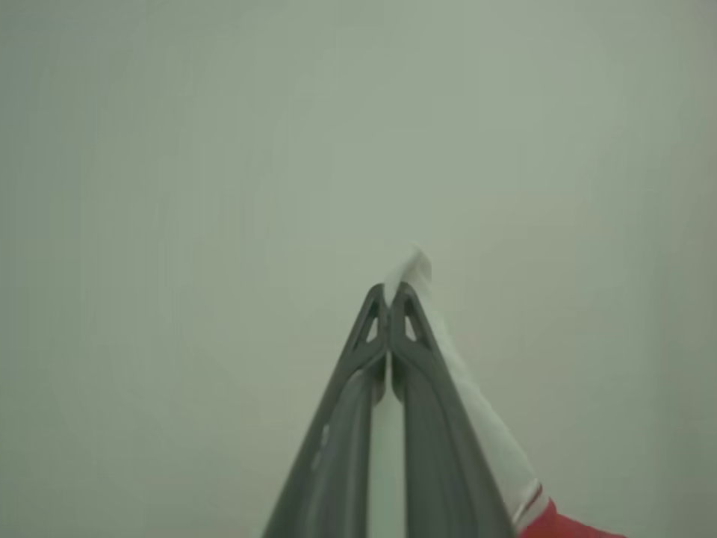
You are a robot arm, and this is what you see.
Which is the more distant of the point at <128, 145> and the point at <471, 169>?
the point at <471, 169>
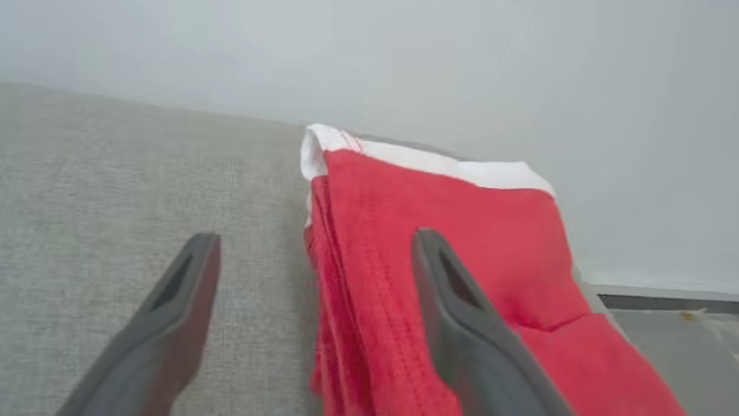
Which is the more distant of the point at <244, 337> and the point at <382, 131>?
the point at <382, 131>
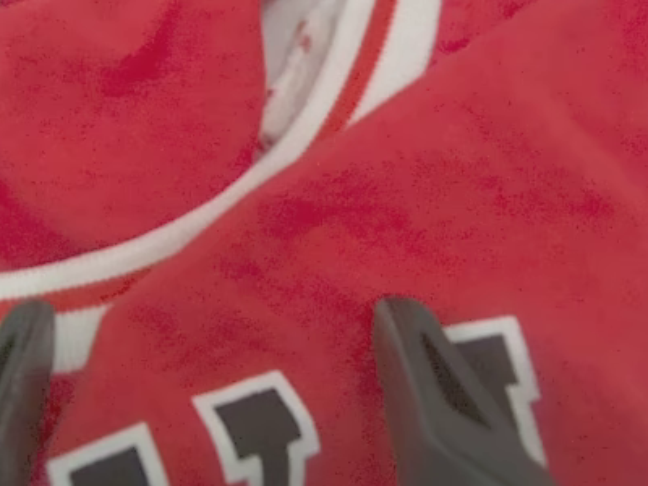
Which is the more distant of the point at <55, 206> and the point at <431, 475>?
the point at <55, 206>
